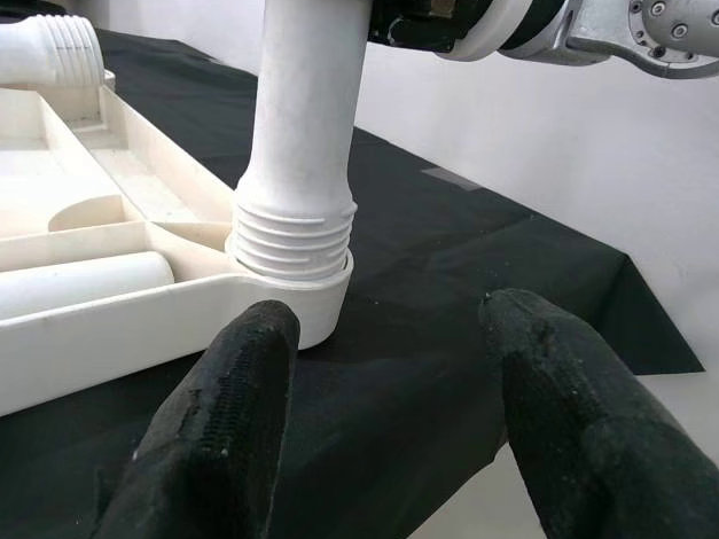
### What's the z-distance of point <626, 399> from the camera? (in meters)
approx. 0.062 metres

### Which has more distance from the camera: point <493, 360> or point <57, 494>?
point <57, 494>

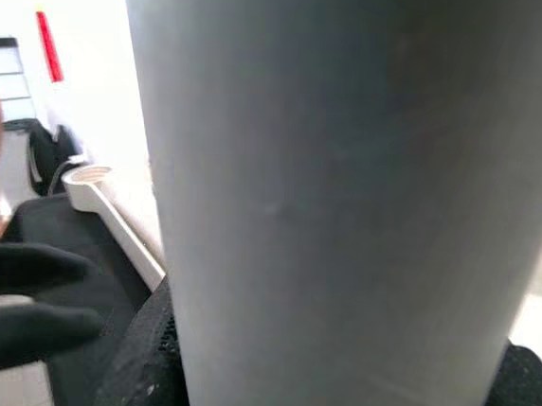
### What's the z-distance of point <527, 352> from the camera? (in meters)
approx. 0.070 metres

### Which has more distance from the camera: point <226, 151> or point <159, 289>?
point <159, 289>

